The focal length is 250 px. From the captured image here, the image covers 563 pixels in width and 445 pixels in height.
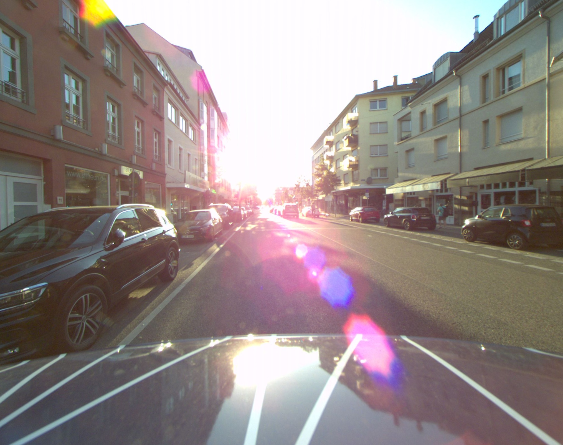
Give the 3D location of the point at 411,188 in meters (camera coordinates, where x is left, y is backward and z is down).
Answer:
(-10.53, -20.69, -2.78)

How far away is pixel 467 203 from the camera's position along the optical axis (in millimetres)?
16756

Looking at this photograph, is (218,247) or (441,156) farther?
(441,156)

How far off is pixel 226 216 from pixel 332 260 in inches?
422

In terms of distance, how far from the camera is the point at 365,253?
8525 millimetres

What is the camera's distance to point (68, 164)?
831 cm

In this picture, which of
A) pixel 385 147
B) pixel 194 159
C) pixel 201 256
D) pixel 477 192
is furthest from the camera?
pixel 385 147

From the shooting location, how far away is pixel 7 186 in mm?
6609

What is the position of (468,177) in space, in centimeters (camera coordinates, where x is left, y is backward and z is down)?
(-1116, -1529, -269)

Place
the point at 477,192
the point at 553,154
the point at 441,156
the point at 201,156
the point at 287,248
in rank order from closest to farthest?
the point at 287,248
the point at 553,154
the point at 477,192
the point at 441,156
the point at 201,156

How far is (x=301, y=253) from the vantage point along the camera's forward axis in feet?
28.5

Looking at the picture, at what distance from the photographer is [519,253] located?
8.89m

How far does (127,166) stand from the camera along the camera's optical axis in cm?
1186

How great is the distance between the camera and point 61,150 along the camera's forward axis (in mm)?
7947

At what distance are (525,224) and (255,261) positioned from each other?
915 cm

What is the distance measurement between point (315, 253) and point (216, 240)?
5.80m

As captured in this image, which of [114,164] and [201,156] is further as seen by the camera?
[201,156]

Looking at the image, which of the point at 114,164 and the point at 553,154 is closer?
the point at 114,164

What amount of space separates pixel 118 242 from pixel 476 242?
40.8 ft

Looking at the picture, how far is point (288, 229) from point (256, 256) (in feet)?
28.0

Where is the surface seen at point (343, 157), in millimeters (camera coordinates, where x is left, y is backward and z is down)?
(-10131, -41190, -10590)

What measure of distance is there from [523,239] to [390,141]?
27.8 meters

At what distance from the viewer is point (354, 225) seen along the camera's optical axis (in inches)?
807
